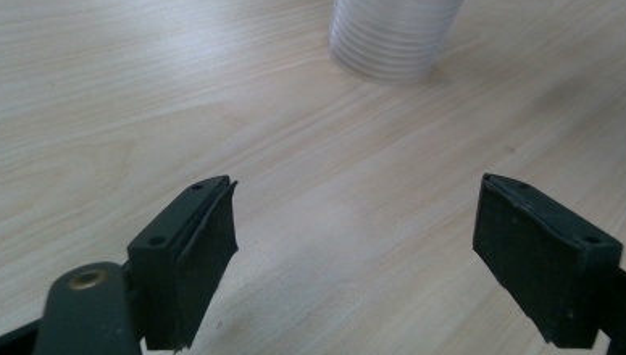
Give the depth of the point at column 326, row 47 relative to the camera. Tell me briefly.
0.225 m from the camera.
Give a pixel on the container, and its distance along the optical axis in m.
column 397, row 29, 0.185 m
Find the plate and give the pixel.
This image doesn't seem to have a plate in it.
What's the camera depth reading for the point at column 65, row 183? Answer in a sentence.
The camera is 0.148 m from the point at column 65, row 183.
